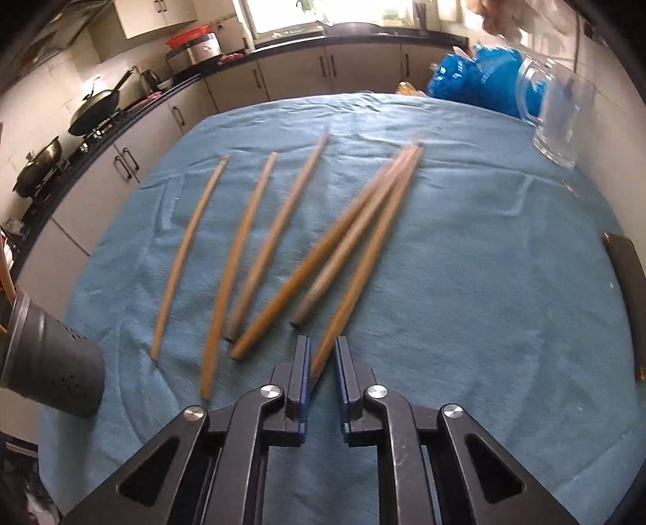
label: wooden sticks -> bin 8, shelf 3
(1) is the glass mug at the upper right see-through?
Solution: yes, it is
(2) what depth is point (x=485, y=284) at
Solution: ~0.133 m
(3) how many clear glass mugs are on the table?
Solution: one
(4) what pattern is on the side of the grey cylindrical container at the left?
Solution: It has small round holes in it.
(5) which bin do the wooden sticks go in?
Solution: bin 8
